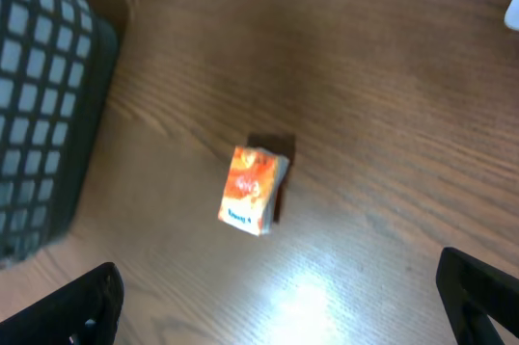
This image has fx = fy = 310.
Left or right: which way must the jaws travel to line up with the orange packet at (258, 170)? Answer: The answer is left.
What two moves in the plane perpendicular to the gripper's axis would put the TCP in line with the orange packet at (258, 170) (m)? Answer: It's 0.013 metres to the left and 0.046 metres down.
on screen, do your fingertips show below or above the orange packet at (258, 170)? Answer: In the photo, the fingertips are below the orange packet at (258, 170).
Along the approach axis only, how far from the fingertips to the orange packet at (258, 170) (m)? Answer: Estimated 0.186 metres.
